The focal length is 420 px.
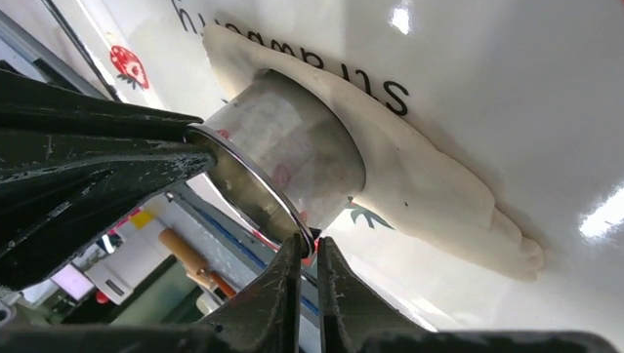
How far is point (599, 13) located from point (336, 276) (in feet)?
0.24

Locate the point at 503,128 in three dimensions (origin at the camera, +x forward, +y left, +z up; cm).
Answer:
(9.3, -4.3, 1.1)

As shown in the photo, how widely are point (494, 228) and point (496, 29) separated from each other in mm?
57

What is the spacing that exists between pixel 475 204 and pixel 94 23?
246 mm

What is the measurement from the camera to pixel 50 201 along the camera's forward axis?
0.427 ft

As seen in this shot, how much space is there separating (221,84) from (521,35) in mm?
128

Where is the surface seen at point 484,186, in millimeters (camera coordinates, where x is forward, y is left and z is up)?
(109, -45, -3)

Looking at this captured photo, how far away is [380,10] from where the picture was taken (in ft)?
0.31

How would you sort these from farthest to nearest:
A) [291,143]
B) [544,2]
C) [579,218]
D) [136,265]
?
[136,265] > [291,143] > [579,218] > [544,2]

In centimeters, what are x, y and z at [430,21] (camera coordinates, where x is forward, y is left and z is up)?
(8.7, -2.4, 3.2)

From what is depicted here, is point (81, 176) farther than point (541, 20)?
Yes

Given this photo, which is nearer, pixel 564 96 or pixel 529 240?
pixel 564 96

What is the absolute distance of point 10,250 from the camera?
0.455ft

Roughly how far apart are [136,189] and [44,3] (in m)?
0.24

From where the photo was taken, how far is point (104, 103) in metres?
0.13

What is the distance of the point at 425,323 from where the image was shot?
0.21 m

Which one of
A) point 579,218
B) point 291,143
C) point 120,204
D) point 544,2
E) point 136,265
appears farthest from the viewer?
point 136,265

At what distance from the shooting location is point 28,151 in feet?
0.36

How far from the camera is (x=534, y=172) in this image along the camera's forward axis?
0.10 metres

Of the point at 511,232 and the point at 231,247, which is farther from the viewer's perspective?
the point at 231,247

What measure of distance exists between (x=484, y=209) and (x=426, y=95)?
3.5 centimetres

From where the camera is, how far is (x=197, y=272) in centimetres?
75.9

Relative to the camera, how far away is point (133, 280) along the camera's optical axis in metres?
0.81
